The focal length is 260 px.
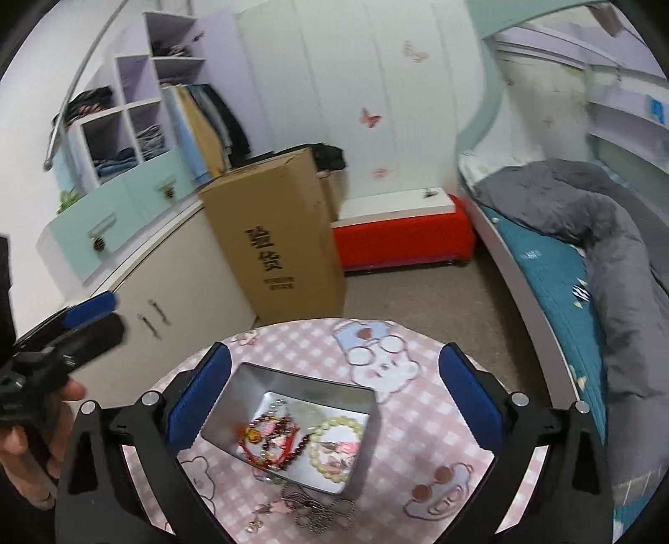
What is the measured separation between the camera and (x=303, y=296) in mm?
1224

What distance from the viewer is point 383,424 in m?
0.221

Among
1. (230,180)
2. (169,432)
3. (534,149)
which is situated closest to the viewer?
(169,432)

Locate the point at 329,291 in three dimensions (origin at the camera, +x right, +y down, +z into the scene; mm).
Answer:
(-18, 85, 1199)

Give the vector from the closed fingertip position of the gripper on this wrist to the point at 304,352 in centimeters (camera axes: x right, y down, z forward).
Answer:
(-3.9, 6.7, 19.3)

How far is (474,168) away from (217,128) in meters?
1.431

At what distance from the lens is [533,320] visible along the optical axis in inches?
25.19

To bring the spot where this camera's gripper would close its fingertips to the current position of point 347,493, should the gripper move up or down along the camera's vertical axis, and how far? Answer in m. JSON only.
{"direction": "down", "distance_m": 0.123}

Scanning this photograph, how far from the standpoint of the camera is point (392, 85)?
1154 millimetres

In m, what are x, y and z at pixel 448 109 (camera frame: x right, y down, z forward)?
(0.667, -0.946, 1.177)

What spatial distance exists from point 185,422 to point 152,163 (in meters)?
1.153

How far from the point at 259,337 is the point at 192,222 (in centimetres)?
82.3

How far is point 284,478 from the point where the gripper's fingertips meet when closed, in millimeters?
121

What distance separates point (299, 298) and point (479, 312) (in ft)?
2.944

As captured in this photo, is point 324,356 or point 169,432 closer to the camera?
point 169,432

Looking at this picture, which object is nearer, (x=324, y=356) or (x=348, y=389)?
(x=348, y=389)

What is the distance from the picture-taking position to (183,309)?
87.3cm

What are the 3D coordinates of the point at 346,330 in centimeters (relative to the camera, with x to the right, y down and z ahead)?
(1.7, 7.6, 33.4)

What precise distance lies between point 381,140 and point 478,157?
0.603m

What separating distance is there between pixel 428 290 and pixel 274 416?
1.245 metres

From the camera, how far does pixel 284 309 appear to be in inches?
50.51

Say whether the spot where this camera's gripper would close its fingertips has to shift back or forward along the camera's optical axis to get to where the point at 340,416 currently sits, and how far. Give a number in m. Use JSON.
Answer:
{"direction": "forward", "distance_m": 0.106}

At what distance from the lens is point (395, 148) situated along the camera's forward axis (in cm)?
139.3

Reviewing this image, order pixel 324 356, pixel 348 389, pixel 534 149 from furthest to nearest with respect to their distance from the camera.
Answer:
pixel 534 149 → pixel 324 356 → pixel 348 389

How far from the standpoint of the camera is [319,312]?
1273 millimetres

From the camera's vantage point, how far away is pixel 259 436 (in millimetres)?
231

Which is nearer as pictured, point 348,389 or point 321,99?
point 348,389
